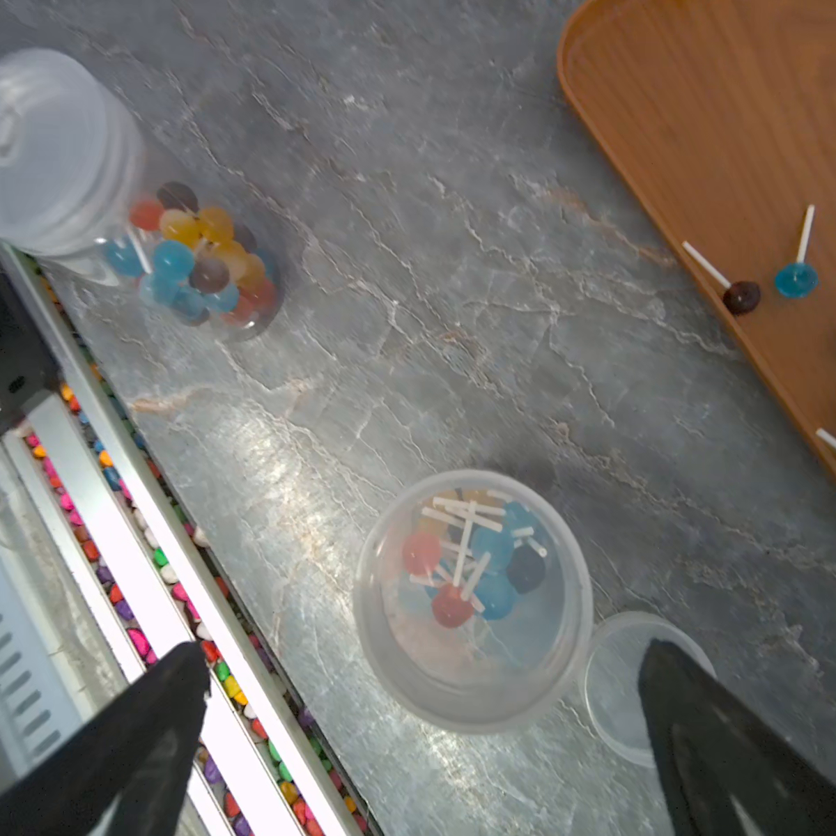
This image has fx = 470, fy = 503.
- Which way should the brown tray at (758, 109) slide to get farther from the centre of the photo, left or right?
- Right
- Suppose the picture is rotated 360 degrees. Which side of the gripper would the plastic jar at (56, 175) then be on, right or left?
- Left
